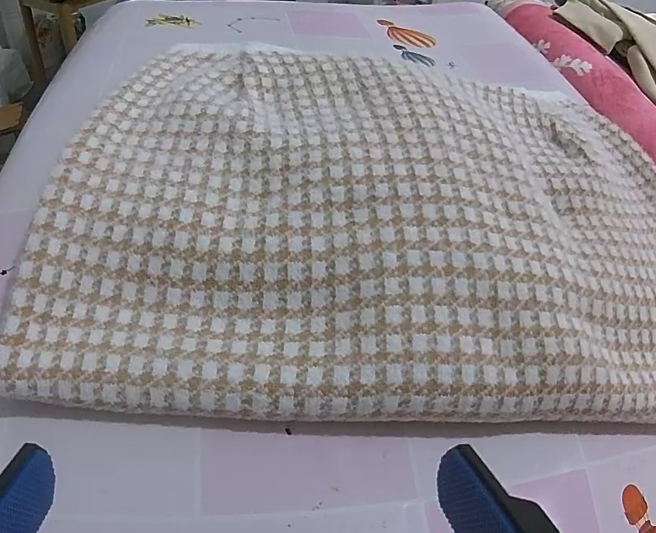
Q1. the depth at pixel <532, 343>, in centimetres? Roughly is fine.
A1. Estimated at 21 cm.

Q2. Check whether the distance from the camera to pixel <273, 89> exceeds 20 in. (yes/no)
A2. No.

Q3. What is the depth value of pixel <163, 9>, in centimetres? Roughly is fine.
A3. The depth is 52 cm.

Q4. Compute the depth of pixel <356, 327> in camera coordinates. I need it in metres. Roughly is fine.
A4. Estimated at 0.21 m.

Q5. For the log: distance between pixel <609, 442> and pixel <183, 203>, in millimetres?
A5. Around 263 mm, point to point.

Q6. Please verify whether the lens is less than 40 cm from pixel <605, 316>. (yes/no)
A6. Yes.

